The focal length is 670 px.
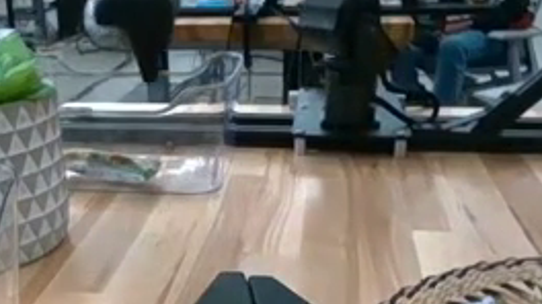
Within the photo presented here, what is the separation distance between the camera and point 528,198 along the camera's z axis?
0.63 meters

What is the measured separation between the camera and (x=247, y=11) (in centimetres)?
188.8

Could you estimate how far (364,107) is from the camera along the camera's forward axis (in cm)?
75.7

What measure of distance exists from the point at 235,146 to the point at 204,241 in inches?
9.98

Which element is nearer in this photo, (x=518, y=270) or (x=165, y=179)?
(x=518, y=270)

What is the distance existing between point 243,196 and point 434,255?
0.19m

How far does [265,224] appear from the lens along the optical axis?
0.57 metres

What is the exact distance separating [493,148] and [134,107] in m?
0.44

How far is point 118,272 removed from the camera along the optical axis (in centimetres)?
48.8

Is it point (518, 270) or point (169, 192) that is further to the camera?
point (169, 192)

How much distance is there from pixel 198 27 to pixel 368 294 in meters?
1.48

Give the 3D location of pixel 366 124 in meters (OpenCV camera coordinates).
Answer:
(0.104, -0.030, 0.767)

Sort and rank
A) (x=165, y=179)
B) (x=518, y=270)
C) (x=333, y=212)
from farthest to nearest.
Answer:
(x=165, y=179) → (x=333, y=212) → (x=518, y=270)

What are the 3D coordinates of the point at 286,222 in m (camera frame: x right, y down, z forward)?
(0.012, 0.062, 0.579)

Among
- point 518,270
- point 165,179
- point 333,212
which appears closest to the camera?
point 518,270

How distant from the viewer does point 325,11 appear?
70.6 cm

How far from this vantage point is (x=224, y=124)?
2.567 ft

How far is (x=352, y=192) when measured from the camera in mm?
648

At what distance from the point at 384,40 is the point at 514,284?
0.34 m

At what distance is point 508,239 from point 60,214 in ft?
1.18

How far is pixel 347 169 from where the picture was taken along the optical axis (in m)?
0.70

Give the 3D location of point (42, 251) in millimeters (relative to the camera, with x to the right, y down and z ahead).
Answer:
(-182, 79, 507)
